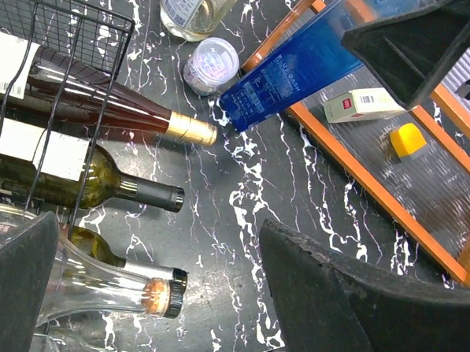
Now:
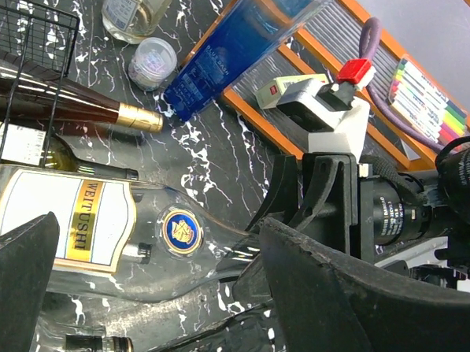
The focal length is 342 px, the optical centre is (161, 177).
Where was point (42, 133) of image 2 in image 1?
[85, 144]
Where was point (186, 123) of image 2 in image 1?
[242, 133]
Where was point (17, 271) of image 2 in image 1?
on the gripper
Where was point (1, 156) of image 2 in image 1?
[40, 169]
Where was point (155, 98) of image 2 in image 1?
[210, 103]
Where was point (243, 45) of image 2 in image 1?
[323, 60]
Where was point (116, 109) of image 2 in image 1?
[166, 118]
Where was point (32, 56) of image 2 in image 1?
[82, 52]
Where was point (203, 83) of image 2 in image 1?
[267, 95]
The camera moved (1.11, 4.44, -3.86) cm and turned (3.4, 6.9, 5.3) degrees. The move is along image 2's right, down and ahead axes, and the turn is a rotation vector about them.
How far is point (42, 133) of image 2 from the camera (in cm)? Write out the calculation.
In image 1: (85, 144)
Lens distortion: small
With the camera's turn undone = (85, 144) rotated by (-3.4, -6.9, -5.3) degrees = (39, 173)
Shift in y = 173 − 133 = 40 px
Pixels from centre = 173 − 177 = -4 px
Depth = (focal length × move down − pixels from centre × move ahead) ÷ shift = (342 × 4.44 − (-4) × (-3.86)) ÷ 40 = (1518.48 − 15.44) ÷ 40 = 1503.04 ÷ 40 = 37.6 cm
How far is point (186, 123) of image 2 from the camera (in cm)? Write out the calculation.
In image 1: (242, 133)
Lens distortion: small
With the camera's turn undone = (242, 133) rotated by (-3.4, -6.9, -5.3) degrees = (196, 149)
Shift in y = 149 − 123 = 26 px
Pixels from centre = 149 − 177 = -28 px
Depth = (focal length × move down − pixels from centre × move ahead) ÷ shift = (342 × 4.44 − (-28) × (-3.86)) ÷ 26 = (1518.48 − 108.08) ÷ 26 = 1410.4 ÷ 26 = 54.2 cm
